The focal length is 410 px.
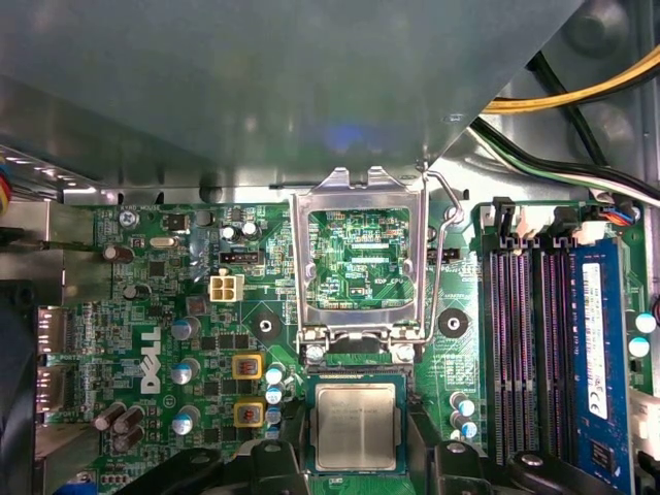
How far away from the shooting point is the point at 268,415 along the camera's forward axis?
0.513 ft

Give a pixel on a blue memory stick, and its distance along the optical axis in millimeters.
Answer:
(598, 352), 142 millimeters

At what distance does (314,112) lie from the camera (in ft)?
0.319

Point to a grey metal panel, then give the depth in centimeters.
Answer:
[259, 83], 8.2 centimeters

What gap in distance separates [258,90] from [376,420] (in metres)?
0.122

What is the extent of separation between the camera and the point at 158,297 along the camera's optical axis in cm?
16.6

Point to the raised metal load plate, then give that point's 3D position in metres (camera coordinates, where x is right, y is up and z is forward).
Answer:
(358, 259), at (0.011, -0.003, 0.167)

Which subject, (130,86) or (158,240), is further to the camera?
(158,240)

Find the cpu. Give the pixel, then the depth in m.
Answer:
(356,425), 0.152 m

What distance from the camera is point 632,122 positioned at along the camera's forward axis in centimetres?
18.0

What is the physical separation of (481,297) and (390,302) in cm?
3.7

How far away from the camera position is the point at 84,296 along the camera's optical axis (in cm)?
14.9

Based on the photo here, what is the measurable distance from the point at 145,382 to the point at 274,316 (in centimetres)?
5.8

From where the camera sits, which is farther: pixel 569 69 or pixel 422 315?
pixel 569 69

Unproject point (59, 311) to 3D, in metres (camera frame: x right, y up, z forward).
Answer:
(-0.108, -0.024, 0.161)

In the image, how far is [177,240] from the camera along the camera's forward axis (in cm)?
16.6

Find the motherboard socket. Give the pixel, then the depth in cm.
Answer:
(356, 360), 16.0 cm

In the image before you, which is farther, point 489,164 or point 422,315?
point 489,164

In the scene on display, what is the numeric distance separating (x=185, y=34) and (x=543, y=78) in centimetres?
17.0

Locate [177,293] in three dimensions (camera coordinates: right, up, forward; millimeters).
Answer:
(-62, -17, 166)

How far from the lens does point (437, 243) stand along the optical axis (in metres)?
0.163

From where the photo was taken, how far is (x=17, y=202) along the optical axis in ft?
0.451
